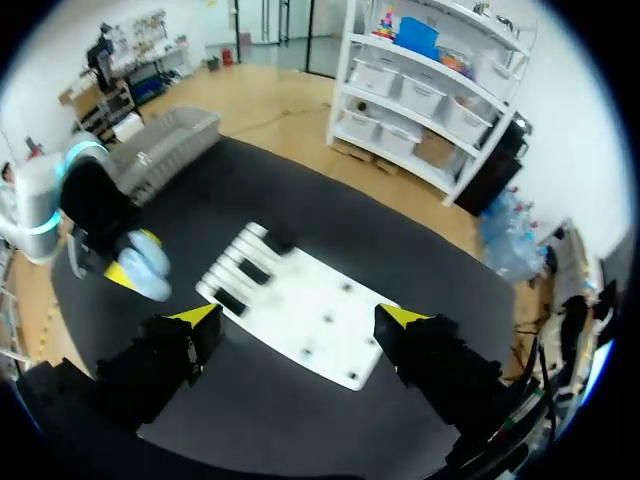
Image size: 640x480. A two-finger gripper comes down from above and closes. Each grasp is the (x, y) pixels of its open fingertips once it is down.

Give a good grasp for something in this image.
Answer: [[247, 286], [261, 263]]

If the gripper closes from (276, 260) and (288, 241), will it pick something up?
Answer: Yes

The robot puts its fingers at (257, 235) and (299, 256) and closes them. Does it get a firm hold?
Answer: Yes

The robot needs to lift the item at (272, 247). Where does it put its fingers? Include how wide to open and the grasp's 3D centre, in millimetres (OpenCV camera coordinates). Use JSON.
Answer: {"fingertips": [[268, 258], [283, 236]], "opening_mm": 46, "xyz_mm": [-50, 23, 346]}

